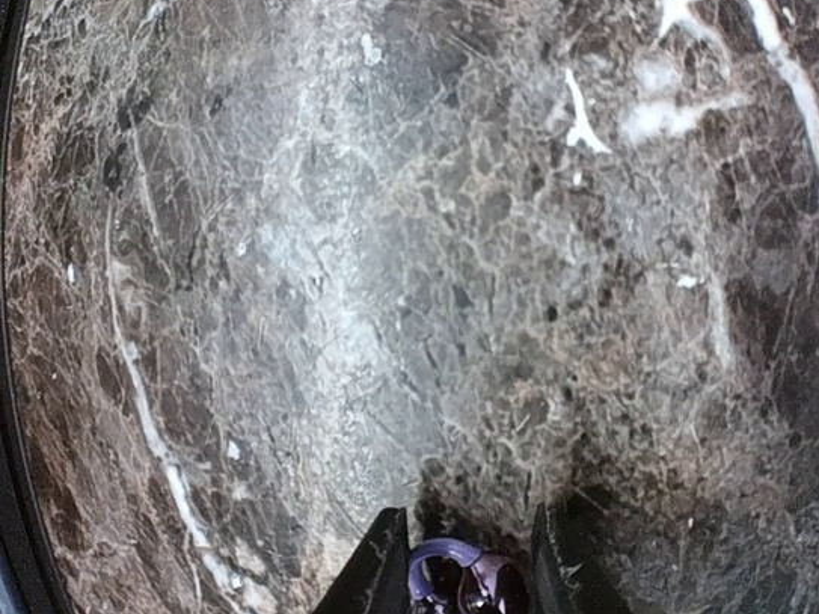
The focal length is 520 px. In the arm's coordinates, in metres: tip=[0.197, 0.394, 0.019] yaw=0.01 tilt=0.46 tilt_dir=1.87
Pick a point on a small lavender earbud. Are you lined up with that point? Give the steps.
Small lavender earbud: pixel (477, 593)
Going straight down, the gripper lands at: (474, 515)
Error right in the image ~ 0.002 m
Error up in the image ~ -0.018 m
Image right, in the arm's axes = (cos(yaw), sin(yaw)) = (cos(0.01), sin(0.01)) = (1.000, 0.010)
Image up, in the arm's axes = (-sin(yaw), cos(yaw)) = (-0.010, 1.000)
Move = error right * image right + error up * image up = 0.002 * (1.000, 0.010) + (-0.018) * (-0.010, 1.000) = (0.002, -0.018) m
Goal = tip + move = (0.197, 0.394) + (0.002, -0.018) = (0.199, 0.376) m
Distance to move = sqrt(0.002**2 + (-0.018)**2) = 0.018 m
Lined up (within 0.02 m)? 0.018 < 0.02, so yes
